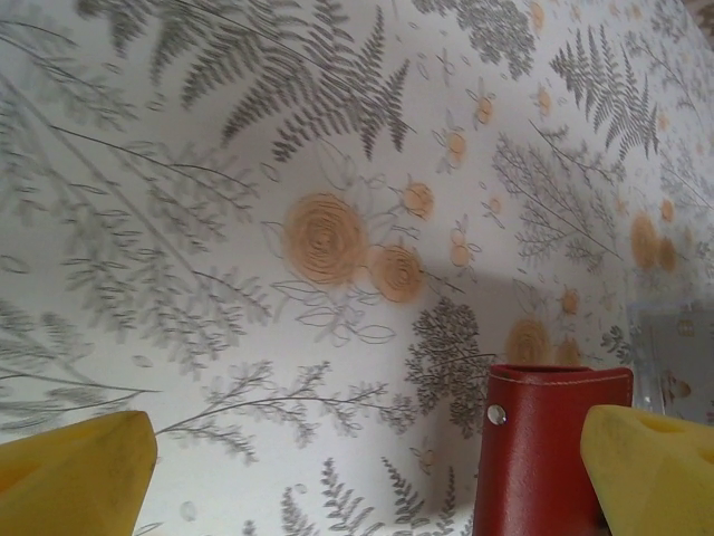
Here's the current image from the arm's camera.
Which direction and how far sideways to align the fingertips with the red card holder seen at (533,491) (cm)? Answer in JSON. Use signs: + is right.
Answer: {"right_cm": 6}
How much do I need to move up or down, in my own frame, to center the gripper on the red card holder seen at (533,491) (cm)? Answer in JSON. Use signs: + is up.
Answer: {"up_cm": -6}
Forward distance along the tool axis, fingertips to the red card holder seen at (533,491) (cm)? Answer in JSON.
Answer: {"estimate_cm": 3}
